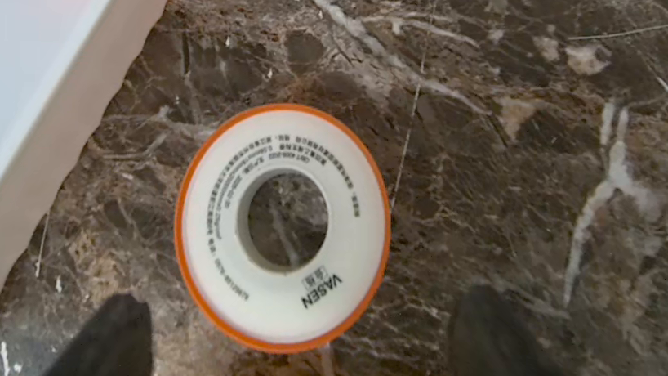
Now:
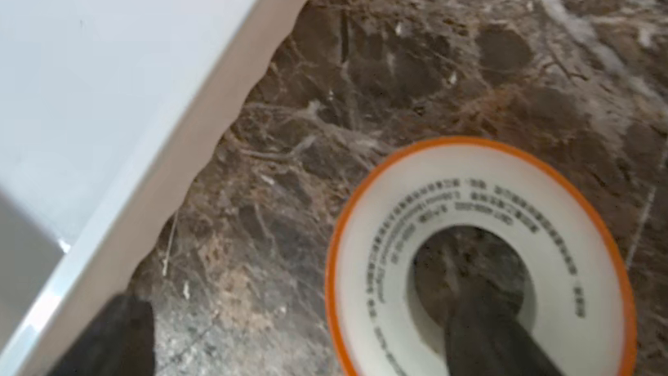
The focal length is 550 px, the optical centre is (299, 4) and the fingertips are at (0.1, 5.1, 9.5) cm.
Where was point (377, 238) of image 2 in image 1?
[214, 191]
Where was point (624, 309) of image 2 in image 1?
[384, 206]
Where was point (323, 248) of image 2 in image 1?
[175, 216]
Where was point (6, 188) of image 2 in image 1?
out of view
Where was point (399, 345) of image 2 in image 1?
[234, 268]
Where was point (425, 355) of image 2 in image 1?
[253, 271]
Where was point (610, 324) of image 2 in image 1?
[376, 218]
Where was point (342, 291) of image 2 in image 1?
[188, 237]
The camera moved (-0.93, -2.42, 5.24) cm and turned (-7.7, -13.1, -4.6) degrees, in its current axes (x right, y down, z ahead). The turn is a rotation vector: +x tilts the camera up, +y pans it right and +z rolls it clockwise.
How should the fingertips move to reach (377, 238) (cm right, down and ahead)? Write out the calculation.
Same point in image 1: (214, 191)
Lens distortion: small
Without the rotation = (214, 191) rotated by (7.7, 13.1, 4.6) degrees = (330, 108)
Disparity in y = 108 - 238 = -130 px
Pixels from centre = 108 - 4 = 104 px
Depth = (focal length * move down - pixels from centre * move ahead) / disparity = (550 * (-2.42) - 104 * 5.24) / (-130) = (-1331 - 544.96) / (-130) = -1875.96 / (-130) = 14.4 cm
Right of the camera: about 2.1 cm
Down from the camera: about 5.8 cm
Offset = (right, down, depth) - fingertips = (2.1, 5.8, 14.4) - (0.1, 5.1, 9.5) = (2.0, 0.7, 4.9) cm
Is that point where the fingertips would close? no
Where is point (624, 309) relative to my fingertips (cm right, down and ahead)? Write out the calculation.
Same point in image 1: (384, 206)
Lens distortion: small
Without the rotation = (384, 206) rotated by (7.7, 13.1, 4.6) degrees = (499, 146)
Disparity in y = 146 - 309 = -163 px
Pixels from centre = 146 - 4 = 142 px
Depth = (focal length * move down - pixels from centre * move ahead) / disparity = (550 * (-2.42) - 142 * 5.24) / (-163) = (-1331 - 744.08) / (-163) = -2075.08 / (-163) = 12.7 cm
Right of the camera: about 7.5 cm
Down from the camera: about 6.6 cm
Offset = (right, down, depth) - fingertips = (7.5, 6.6, 12.7) - (0.1, 5.1, 9.5) = (7.4, 1.5, 3.2) cm
Is that point where the fingertips would close? no
